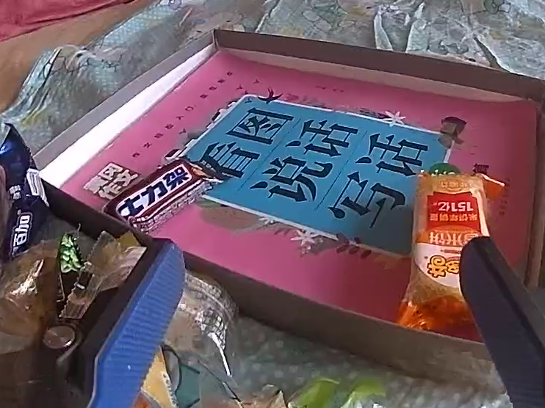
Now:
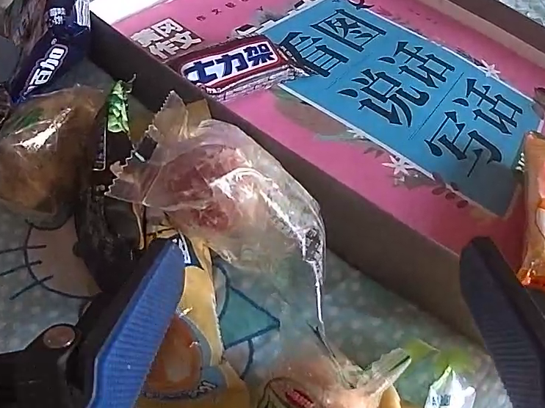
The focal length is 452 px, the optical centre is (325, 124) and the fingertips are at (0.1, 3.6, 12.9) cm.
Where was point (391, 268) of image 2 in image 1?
[307, 324]
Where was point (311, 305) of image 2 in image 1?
[220, 365]
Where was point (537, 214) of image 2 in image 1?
[415, 249]
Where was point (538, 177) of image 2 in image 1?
[418, 214]
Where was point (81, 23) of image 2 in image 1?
[35, 193]
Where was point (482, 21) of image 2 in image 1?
[384, 74]
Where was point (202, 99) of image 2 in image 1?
[128, 231]
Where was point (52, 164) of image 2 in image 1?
[38, 304]
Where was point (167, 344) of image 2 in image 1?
out of view
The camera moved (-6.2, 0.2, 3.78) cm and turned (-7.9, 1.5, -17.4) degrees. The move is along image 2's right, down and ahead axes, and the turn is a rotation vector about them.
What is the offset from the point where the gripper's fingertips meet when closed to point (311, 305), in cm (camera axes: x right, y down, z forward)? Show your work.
Same point in image 1: (220, 365)
Lens distortion: too large to triangulate
Estimated depth ~ 12.1 cm
Right of the camera ~ -0.4 cm
Down from the camera ~ 5.1 cm
Offset = (right, down, depth) - fingertips = (-0.4, 5.1, 12.1) - (0.1, 3.6, 12.9) = (-0.5, 1.5, -0.8) cm
Would the fingertips close on that exact spot? maybe
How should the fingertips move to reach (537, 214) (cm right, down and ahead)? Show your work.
Same point in image 1: (415, 249)
Lens distortion: too large to triangulate
Estimated depth ~ 15.9 cm
Right of the camera ~ 8.2 cm
Down from the camera ~ 3.5 cm
Offset = (right, down, depth) - fingertips = (8.2, 3.5, 15.9) - (0.1, 3.6, 12.9) = (8.1, -0.1, 3.0) cm
Would the fingertips close on that exact spot? no
